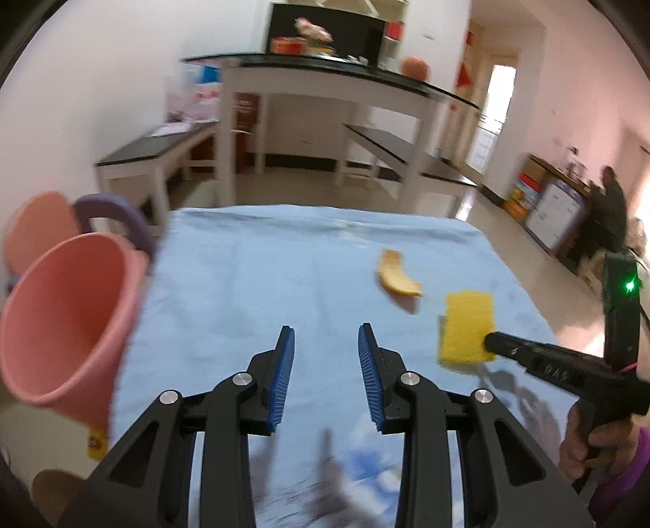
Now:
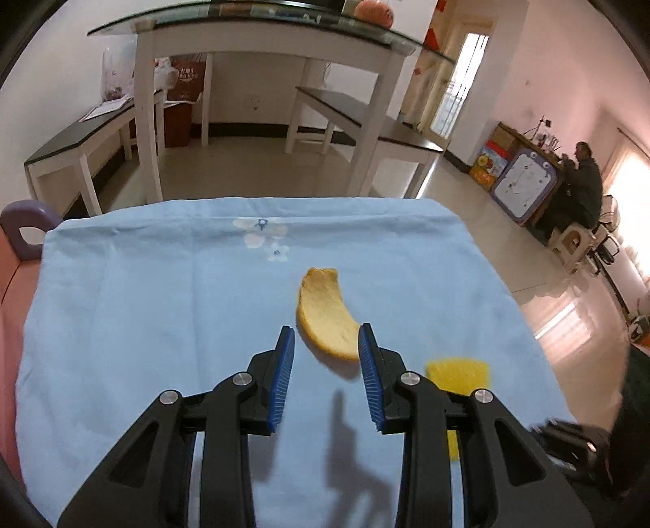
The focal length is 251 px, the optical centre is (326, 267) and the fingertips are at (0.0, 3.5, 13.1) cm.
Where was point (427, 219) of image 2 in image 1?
[457, 233]
